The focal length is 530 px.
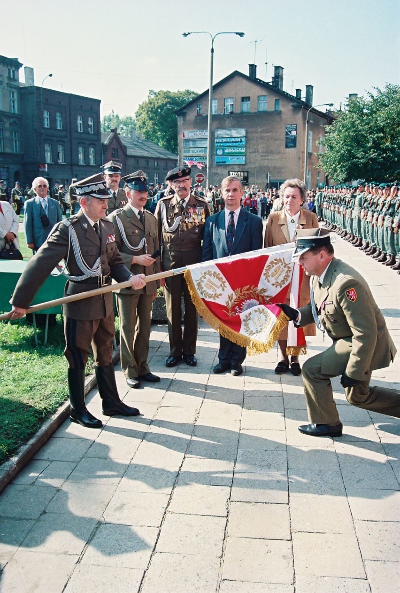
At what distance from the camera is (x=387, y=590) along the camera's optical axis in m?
2.85

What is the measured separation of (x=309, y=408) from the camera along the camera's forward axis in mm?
4625

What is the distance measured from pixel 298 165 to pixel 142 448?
49.0 m

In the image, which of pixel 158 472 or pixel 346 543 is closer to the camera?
pixel 346 543

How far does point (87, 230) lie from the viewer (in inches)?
183

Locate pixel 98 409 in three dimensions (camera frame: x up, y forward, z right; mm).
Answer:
(-1129, 5285, -1012)

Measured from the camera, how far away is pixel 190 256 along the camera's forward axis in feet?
20.7

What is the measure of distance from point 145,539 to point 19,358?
366cm

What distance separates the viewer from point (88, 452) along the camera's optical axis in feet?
14.5

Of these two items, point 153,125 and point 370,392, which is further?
point 153,125

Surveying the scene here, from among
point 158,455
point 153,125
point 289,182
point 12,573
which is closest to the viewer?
point 12,573

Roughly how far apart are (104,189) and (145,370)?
7.37 ft

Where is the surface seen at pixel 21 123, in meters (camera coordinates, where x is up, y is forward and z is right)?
(16.20, 49.50, -16.73)

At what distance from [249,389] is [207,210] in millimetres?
2220

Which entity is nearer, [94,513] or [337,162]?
[94,513]

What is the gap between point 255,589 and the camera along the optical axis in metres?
2.88

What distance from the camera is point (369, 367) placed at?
4.29 m

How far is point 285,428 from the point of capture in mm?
4820

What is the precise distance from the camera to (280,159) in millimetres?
51062

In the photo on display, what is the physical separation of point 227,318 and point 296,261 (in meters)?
1.04

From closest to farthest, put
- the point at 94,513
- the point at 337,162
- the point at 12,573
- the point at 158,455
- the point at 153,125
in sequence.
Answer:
the point at 12,573 → the point at 94,513 → the point at 158,455 → the point at 337,162 → the point at 153,125

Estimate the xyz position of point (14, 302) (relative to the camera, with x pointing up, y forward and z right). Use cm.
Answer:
(-5, 438, -154)

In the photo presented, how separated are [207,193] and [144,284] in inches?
845
